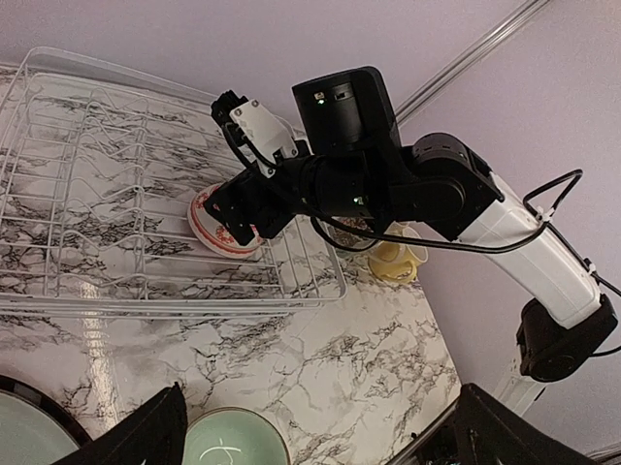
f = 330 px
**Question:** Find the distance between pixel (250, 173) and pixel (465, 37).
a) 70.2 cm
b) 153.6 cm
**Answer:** a) 70.2 cm

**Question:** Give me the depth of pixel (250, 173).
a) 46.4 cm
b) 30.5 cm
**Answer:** b) 30.5 cm

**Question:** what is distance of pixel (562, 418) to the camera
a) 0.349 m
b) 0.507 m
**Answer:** b) 0.507 m

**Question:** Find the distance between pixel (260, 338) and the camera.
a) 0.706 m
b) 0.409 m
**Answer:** b) 0.409 m

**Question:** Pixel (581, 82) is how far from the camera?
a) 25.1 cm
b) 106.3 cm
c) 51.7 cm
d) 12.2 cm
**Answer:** c) 51.7 cm

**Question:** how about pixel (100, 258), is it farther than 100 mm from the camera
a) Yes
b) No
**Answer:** a) Yes

